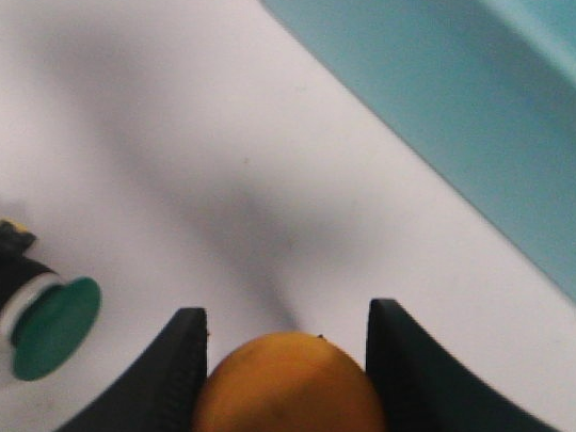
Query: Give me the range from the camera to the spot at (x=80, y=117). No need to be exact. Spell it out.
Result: nine inches
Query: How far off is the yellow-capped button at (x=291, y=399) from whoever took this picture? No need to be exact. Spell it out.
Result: four inches
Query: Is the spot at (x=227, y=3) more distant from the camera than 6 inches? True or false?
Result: true
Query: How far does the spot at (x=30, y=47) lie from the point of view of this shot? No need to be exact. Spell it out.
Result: nine inches
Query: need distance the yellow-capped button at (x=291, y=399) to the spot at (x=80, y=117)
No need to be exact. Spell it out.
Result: seven inches
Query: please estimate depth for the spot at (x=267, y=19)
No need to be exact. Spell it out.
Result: nine inches
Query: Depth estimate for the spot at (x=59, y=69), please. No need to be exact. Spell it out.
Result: nine inches
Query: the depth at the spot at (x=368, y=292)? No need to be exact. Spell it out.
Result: eight inches
